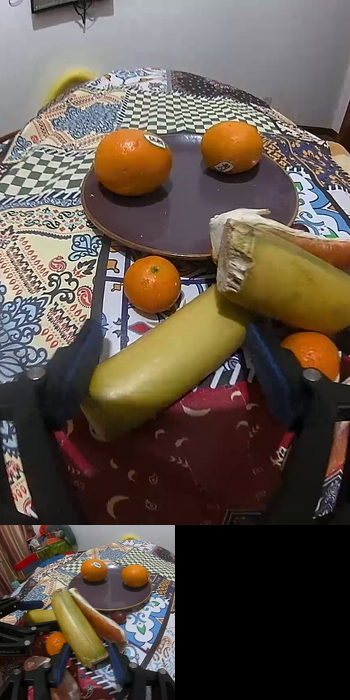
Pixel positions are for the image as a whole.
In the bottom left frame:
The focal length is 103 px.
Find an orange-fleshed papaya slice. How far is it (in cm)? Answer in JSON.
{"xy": [101, 620], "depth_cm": 11.6}
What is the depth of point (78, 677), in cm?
11.6
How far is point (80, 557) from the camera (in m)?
0.403
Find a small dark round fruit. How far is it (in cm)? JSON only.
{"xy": [118, 616], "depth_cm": 15.8}
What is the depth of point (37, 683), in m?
0.054
